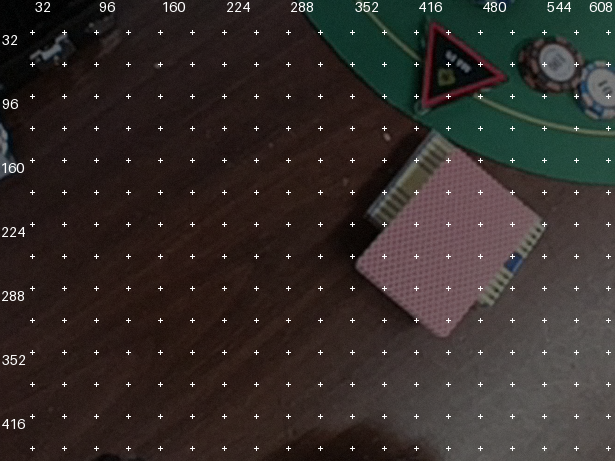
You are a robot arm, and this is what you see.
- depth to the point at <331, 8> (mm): 391
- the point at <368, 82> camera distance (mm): 385
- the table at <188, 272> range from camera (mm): 363
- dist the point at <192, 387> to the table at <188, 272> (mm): 67
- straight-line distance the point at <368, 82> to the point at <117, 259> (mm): 189
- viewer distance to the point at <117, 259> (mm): 362
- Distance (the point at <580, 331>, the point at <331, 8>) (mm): 266
